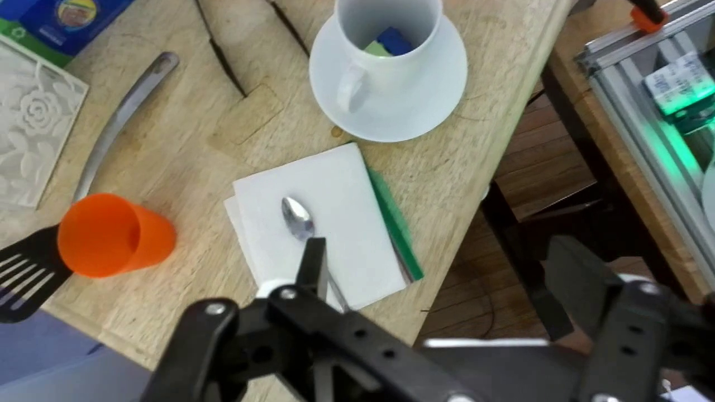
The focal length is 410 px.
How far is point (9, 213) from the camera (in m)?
0.46
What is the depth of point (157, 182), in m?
0.47
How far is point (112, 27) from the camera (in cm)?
49.0
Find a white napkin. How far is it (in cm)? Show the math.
Location: (347, 178)
Edges: (247, 262), (381, 215)
Size in the image = sqrt((381 - 247)^2 + (262 - 215)^2) = 142 px
Physical size: about 15.3 cm
Depth = focal length * physical size / size in the image = 410 * 15.3 / 142 = 44.2 cm
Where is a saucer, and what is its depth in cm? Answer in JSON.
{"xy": [438, 106], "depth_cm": 44.2}
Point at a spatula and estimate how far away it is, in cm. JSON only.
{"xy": [106, 138], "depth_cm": 44.4}
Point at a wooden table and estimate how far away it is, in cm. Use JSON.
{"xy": [185, 151], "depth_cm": 47.0}
